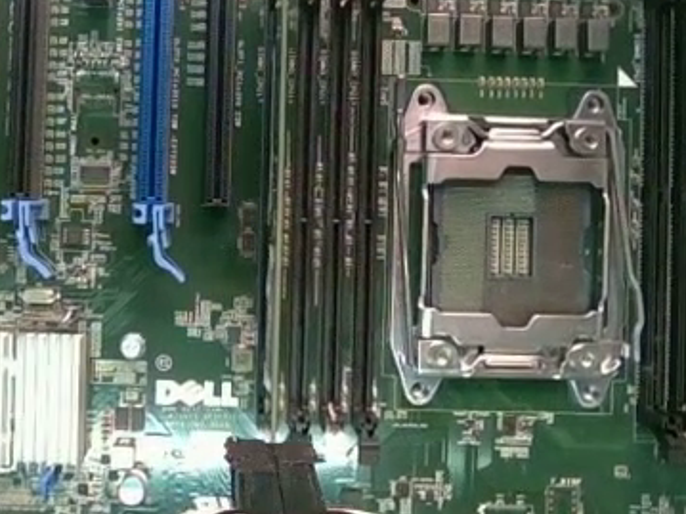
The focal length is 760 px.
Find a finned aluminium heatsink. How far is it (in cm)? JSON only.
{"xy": [12, 386], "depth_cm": 23.5}
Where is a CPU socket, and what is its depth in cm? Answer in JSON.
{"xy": [509, 289], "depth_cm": 24.3}
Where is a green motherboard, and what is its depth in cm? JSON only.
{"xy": [300, 262], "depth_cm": 24.4}
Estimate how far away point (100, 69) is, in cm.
24.7
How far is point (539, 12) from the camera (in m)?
0.248
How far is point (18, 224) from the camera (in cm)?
23.1
